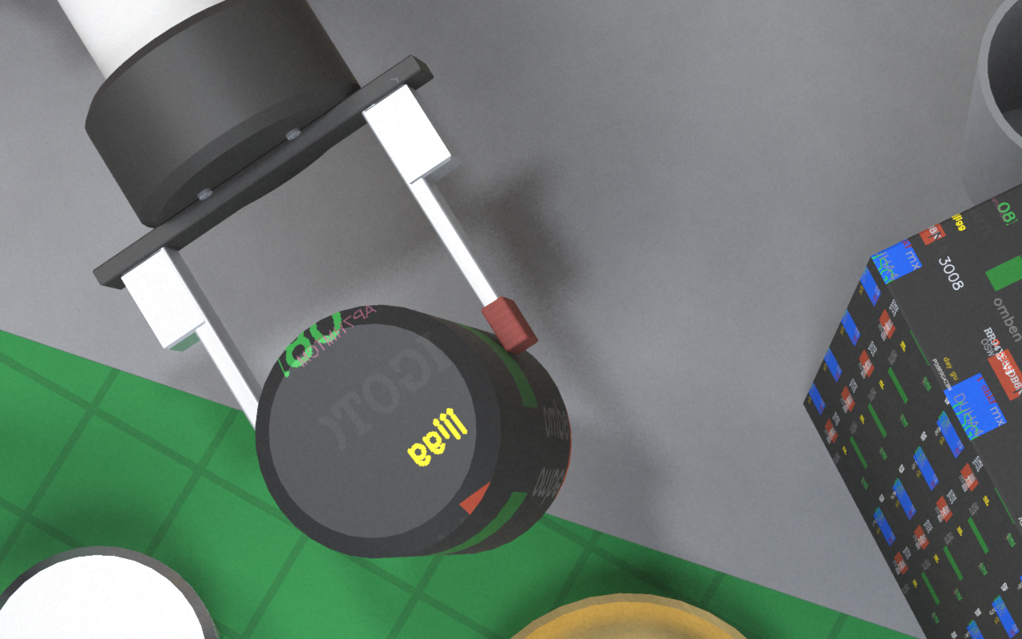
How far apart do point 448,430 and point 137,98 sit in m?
0.150

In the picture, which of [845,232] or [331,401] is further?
[845,232]

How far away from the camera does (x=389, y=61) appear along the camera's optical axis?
112.6 centimetres

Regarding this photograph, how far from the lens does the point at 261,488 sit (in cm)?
108.9

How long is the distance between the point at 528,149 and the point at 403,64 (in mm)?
180

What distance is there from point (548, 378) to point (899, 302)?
0.137 metres

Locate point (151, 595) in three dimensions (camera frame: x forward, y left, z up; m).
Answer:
(1.044, 0.124, -0.095)

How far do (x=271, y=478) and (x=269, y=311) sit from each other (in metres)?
0.223

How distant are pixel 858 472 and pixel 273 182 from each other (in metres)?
0.238

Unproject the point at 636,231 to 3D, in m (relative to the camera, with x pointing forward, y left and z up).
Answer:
(1.111, -0.046, 0.032)

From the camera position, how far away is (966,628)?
100.4 cm

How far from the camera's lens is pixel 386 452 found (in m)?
0.876

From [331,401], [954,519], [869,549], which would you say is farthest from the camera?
[869,549]

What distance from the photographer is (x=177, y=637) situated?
1.040m

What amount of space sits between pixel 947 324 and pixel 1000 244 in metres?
0.030

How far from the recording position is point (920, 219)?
1113 millimetres

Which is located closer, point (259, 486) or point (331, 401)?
point (331, 401)

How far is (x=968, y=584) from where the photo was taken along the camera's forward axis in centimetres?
97.0

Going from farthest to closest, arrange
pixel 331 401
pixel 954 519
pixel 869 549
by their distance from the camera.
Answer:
pixel 869 549, pixel 954 519, pixel 331 401

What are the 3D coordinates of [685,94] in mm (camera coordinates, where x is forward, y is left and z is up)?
(1124, -65, 84)

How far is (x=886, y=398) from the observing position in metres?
0.962

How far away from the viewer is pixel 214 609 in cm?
107.8
